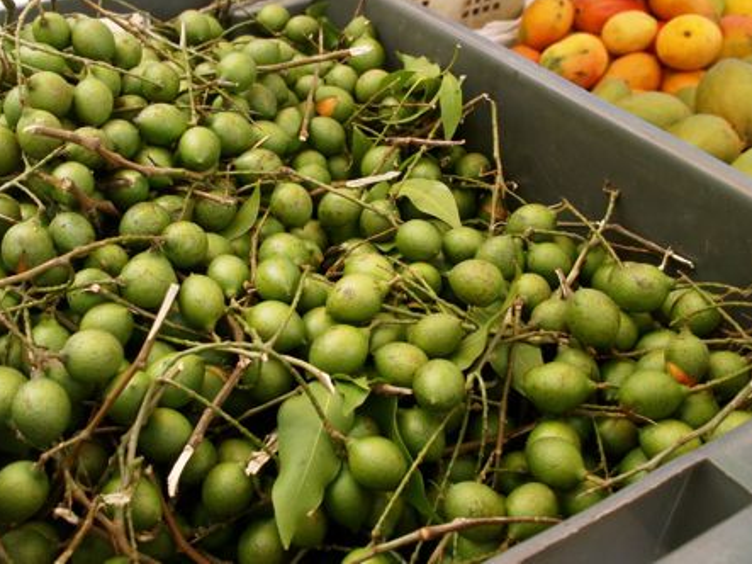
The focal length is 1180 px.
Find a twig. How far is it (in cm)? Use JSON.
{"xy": [119, 381], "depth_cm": 62.5}
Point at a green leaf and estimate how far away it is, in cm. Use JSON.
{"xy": [303, 461], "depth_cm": 65.6}
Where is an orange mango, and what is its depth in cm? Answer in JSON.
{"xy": [578, 60], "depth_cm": 121.8}
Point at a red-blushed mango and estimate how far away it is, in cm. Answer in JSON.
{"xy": [739, 99], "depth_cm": 104.2}
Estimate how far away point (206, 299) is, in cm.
70.1
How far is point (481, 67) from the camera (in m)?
0.905
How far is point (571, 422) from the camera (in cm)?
71.5
